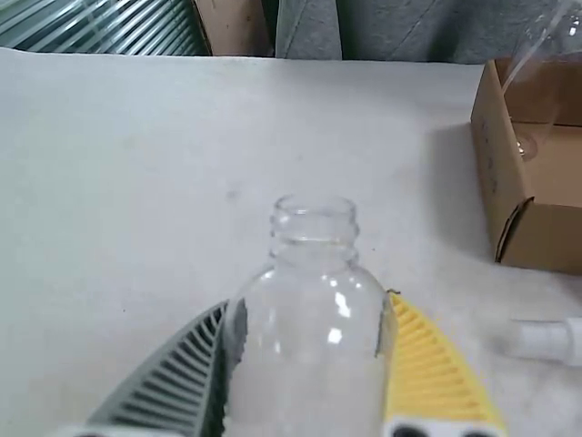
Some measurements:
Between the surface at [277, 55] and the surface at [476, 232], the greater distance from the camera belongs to the surface at [277, 55].
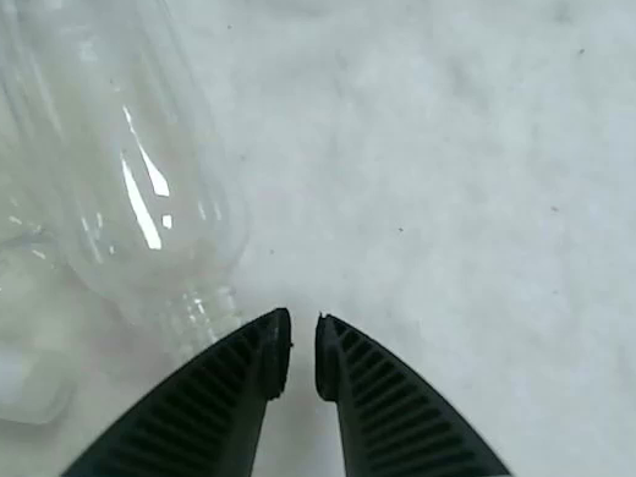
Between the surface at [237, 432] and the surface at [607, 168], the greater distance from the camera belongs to the surface at [607, 168].
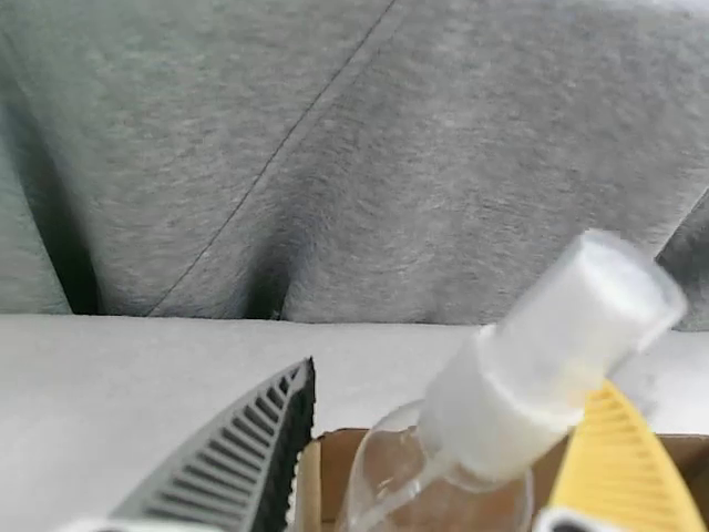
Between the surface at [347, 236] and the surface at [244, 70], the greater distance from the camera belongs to the surface at [347, 236].
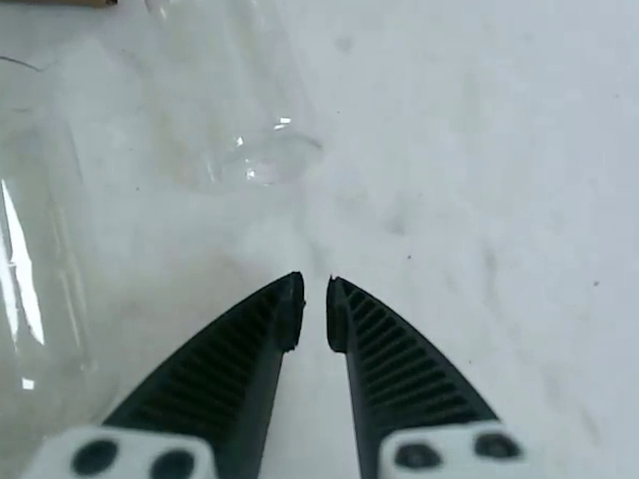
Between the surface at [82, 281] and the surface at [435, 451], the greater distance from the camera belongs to the surface at [82, 281].
